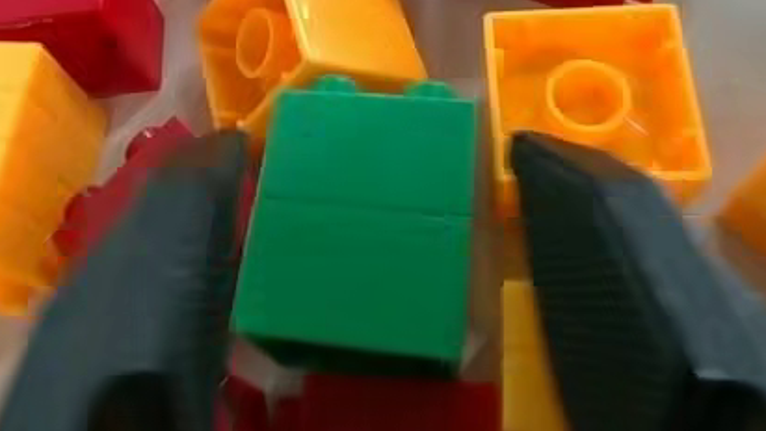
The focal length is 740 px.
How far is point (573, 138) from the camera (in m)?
0.109
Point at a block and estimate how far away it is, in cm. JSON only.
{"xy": [361, 225], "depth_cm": 9.7}
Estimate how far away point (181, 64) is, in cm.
15.5
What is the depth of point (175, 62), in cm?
15.5
